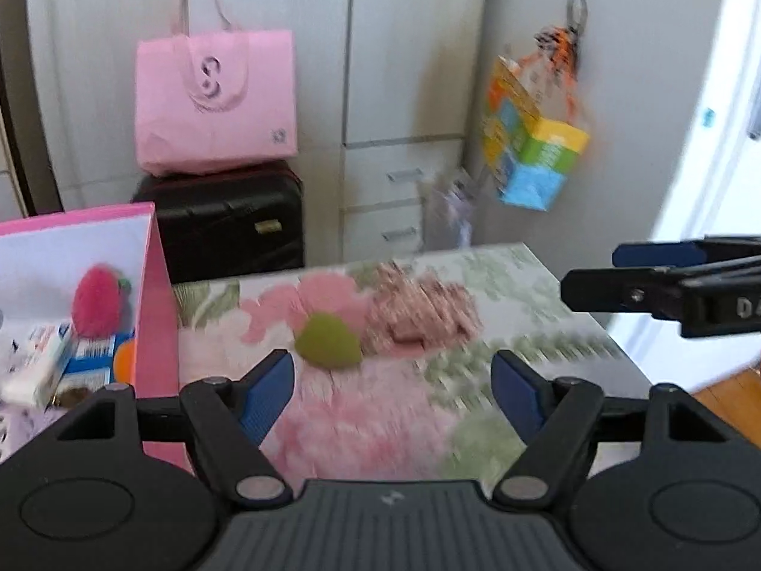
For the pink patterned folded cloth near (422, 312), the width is 9.6 cm.
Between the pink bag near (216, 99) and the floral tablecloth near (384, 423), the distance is 70.9 cm.
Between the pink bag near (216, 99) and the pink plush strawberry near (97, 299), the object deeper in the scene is the pink bag.
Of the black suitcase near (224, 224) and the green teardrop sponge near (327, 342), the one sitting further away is the black suitcase.
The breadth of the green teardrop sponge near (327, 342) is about 5.1 cm.
